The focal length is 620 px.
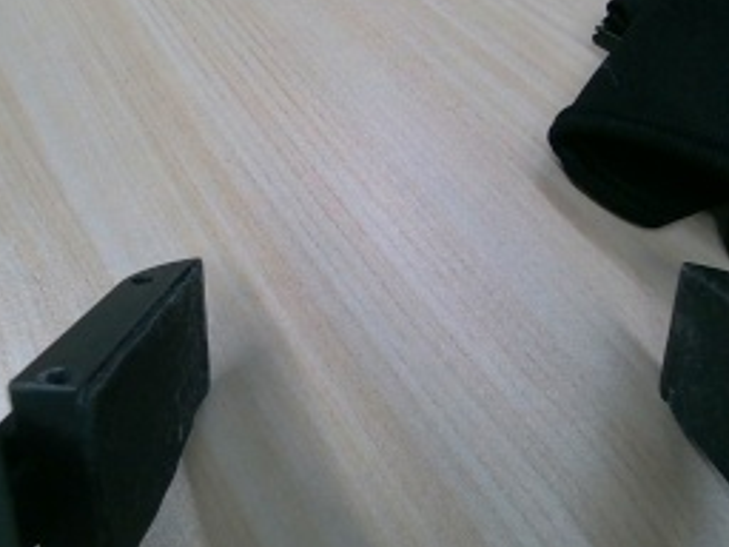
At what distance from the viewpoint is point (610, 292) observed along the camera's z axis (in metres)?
0.112

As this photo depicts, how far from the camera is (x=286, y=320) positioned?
0.366 feet

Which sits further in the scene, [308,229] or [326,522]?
[308,229]

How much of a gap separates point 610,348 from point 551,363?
0.036ft

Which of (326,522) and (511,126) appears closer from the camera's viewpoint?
(326,522)

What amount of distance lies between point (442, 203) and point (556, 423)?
0.046 metres

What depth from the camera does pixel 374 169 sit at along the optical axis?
0.413 ft

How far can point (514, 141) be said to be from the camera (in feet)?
0.421

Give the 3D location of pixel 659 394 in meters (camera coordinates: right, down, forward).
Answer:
(0.050, 0.020, 0.104)

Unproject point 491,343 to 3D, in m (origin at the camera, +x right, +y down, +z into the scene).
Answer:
(0.022, 0.012, 0.109)

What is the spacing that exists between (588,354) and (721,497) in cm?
2.9

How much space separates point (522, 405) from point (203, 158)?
0.079 meters

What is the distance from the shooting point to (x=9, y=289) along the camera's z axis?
0.115 m

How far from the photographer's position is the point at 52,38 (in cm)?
14.5

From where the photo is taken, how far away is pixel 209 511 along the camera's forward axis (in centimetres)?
9.7

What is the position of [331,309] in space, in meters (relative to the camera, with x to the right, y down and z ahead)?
(-0.006, 0.006, 0.112)

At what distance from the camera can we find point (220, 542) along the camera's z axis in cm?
9.5

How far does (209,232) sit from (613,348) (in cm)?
7.7

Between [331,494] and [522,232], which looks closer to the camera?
[331,494]

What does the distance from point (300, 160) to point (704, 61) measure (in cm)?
7.9

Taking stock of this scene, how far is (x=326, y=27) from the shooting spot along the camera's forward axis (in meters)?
0.145

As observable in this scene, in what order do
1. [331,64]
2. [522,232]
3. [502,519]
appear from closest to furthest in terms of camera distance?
[502,519] < [522,232] < [331,64]

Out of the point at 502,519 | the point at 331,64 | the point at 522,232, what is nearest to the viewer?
the point at 502,519
